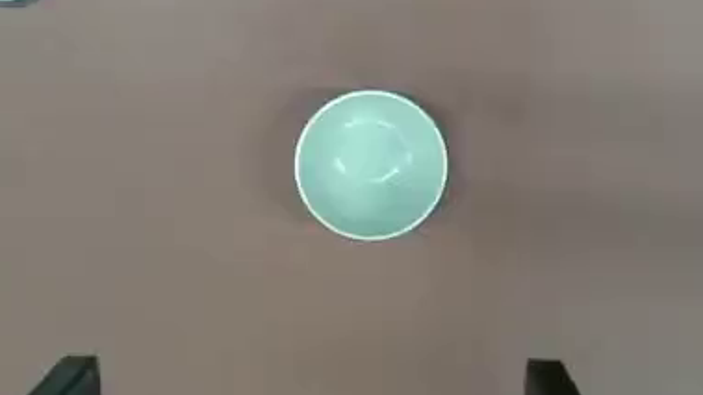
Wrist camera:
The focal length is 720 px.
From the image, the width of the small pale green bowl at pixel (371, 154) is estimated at 0.12 m.
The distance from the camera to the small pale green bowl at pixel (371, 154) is 0.60 m.
